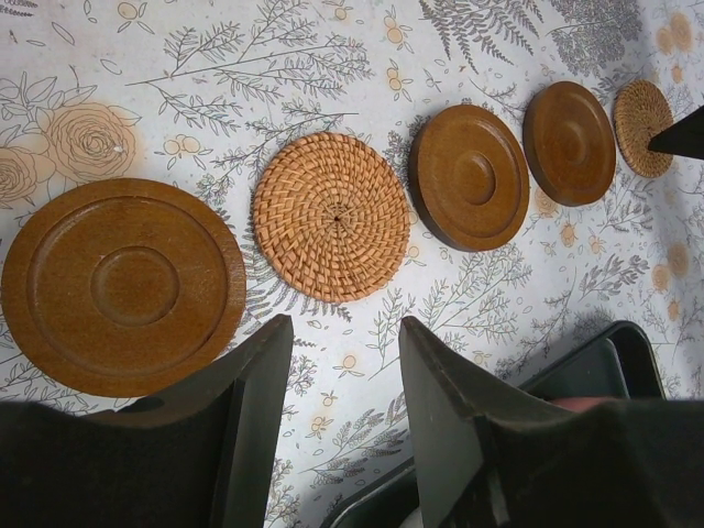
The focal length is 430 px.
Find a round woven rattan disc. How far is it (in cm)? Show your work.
Location: (331, 208)
Edge pixels: (273, 159), (391, 276)
Size in the image = √((391 - 273)² + (276 - 159)²) = 166 px
True size ≈ 10.5 cm
Distance from the camera = focal length · true size / size in the image = 430 · 10.5 / 166 = 27.2 cm
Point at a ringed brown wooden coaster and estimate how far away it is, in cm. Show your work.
Location: (568, 138)
Edge pixels: (554, 83), (584, 204)
Size in the image = √((584 - 554)² + (204 - 83)²) = 125 px
True size ≈ 10.7 cm
Distance from the camera = focal length · true size / size in the image = 430 · 10.7 / 125 = 36.8 cm
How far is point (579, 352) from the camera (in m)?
0.334
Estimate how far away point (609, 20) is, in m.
0.423
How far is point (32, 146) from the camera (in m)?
0.205
